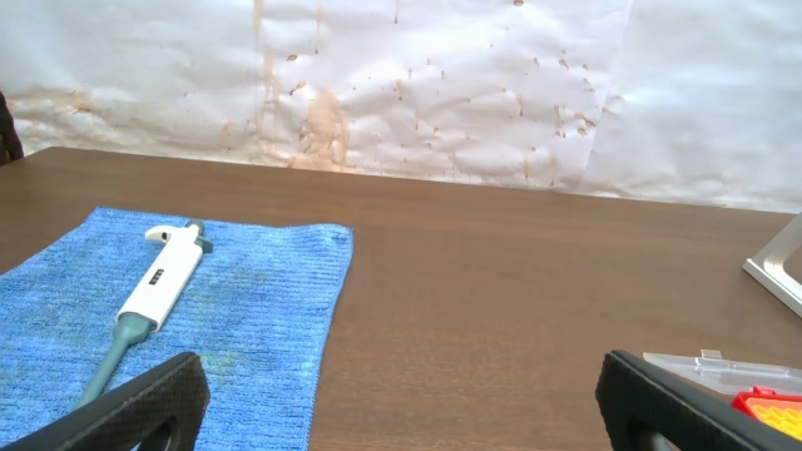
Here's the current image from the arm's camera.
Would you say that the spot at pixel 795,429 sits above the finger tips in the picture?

No.

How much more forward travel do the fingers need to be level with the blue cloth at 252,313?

~7.5 inches.

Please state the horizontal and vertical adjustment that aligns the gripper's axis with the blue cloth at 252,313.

Left by 5.1 inches / down by 5.5 inches.

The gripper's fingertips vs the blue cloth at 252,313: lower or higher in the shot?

Lower.

